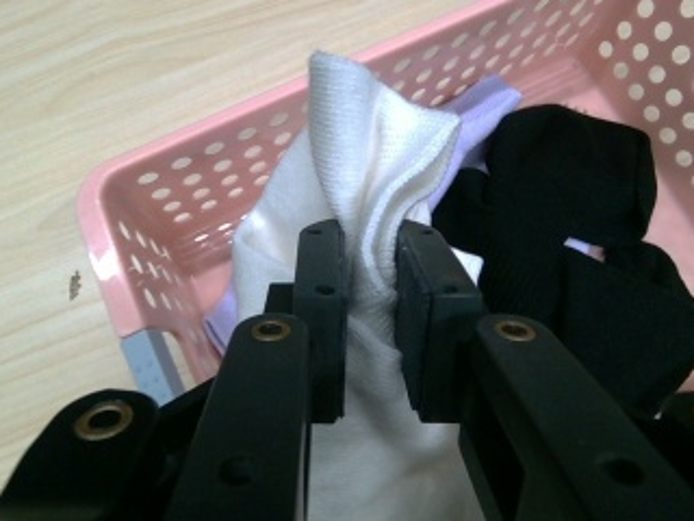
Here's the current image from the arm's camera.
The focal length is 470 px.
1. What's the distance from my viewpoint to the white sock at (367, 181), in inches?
5 in
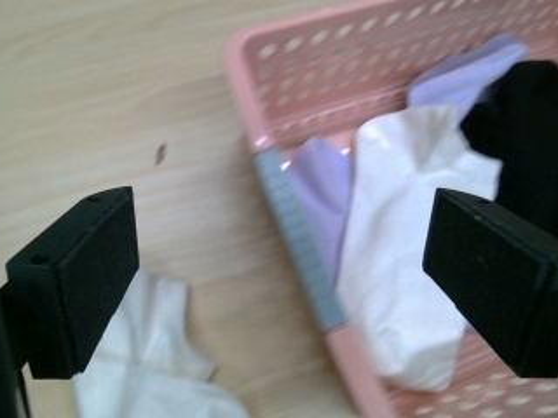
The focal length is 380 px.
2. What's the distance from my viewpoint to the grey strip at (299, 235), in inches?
6 in
